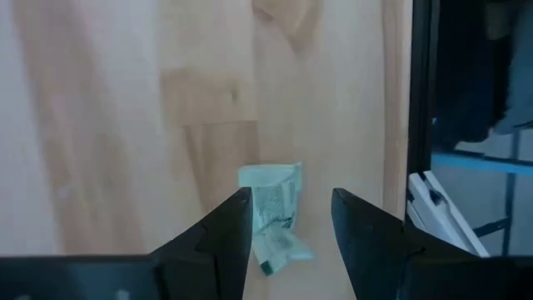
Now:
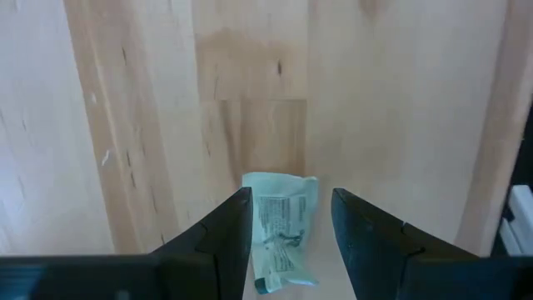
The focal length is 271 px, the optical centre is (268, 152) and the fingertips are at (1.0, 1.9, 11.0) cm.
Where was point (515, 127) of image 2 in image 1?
[403, 132]
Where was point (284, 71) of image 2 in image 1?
[237, 99]
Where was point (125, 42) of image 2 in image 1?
[88, 81]
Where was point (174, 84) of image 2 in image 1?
[139, 116]
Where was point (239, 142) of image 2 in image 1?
[203, 162]
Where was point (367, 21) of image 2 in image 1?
[297, 56]
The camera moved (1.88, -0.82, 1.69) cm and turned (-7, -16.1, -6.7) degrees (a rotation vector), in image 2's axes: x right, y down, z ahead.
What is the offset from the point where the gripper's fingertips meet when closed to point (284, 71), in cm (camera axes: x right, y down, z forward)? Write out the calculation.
Same point in image 1: (237, 99)
Lens distortion: small
Without the rotation = (237, 99) rotated by (7, 16.1, 6.7) degrees = (323, 64)
Disparity in x = 323 - 284 = 39 px
Pixels from centre = 323 - 268 = 55 px
Depth = (focal length * move right - pixels from centre * move ahead) / disparity = (271 * 1.88 - 55 * 1.69) / 39 = (509.48 - 92.95) / 39 = 416.53 / 39 = 10.7 cm
Right of the camera = (x - centre x) * depth / focal length = (284 - 268) * 10.7 / 271 = 0.6 cm
Down from the camera = (y - centre y) * depth / focal length = (71 - 152) * 10.7 / 271 = -3.2 cm
From the fingertips = (right, down, depth) - fingertips = (0.6, -3.2, 10.7) - (1.0, 1.9, 11.0) = (-0.4, -5.1, -0.3) cm
Would closing now pinch that exact spot? no
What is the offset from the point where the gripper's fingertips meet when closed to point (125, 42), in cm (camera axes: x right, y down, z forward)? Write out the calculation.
Same point in image 1: (88, 81)
Lens distortion: small
Without the rotation = (88, 81) rotated by (7, 16.1, 6.7) degrees = (188, 41)
Disparity in x = 188 - 125 = 63 px
Pixels from centre = 188 - 268 = -80 px
Depth = (focal length * move right - pixels from centre * move ahead) / disparity = (271 * 1.88 - (-80) * 1.69) / 63 = (509.48 - (-135.2)) / 63 = 644.68 / 63 = 10.2 cm
Right of the camera = (x - centre x) * depth / focal length = (125 - 268) * 10.2 / 271 = -5.4 cm
Down from the camera = (y - centre y) * depth / focal length = (42 - 152) * 10.2 / 271 = -4.1 cm
From the fingertips = (right, down, depth) - fingertips = (-5.4, -4.1, 10.2) - (1.0, 1.9, 11.0) = (-6.4, -6.0, -0.8) cm
Would closing now pinch that exact spot? no
